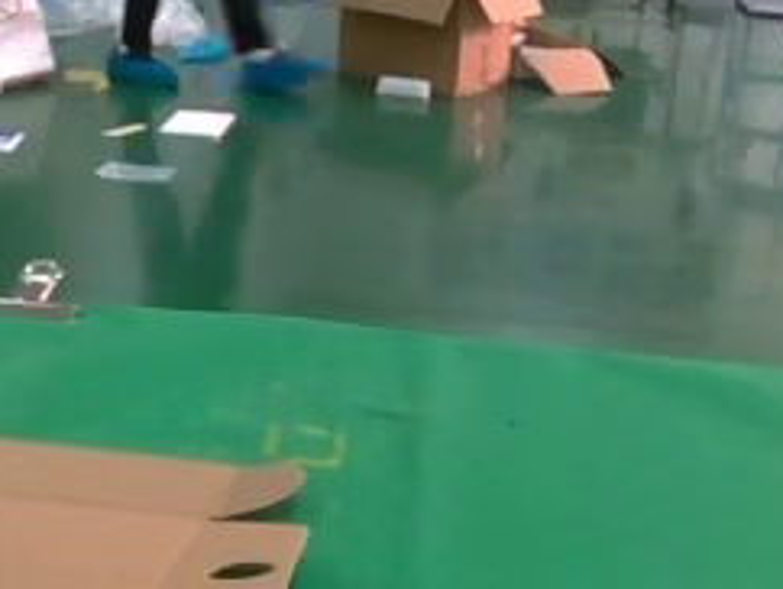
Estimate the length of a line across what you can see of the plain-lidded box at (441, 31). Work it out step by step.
Physical span ≈ 55.3 cm
Endpoints: (342, 24), (513, 36)
Apparent span = √((513 − 342)² + (36 − 24)²) = 171 px
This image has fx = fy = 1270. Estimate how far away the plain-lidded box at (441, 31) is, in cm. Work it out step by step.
Depth = focal length × physical span / apparent span = 1270 × 55.3 / 171 = 410.7 cm
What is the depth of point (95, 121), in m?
3.624
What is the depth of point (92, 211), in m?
3.023
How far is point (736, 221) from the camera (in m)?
3.213
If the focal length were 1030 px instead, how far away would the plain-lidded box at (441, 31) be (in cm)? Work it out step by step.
Depth = focal length × physical span / apparent span = 1030 × 55.3 / 171 = 333.1 cm
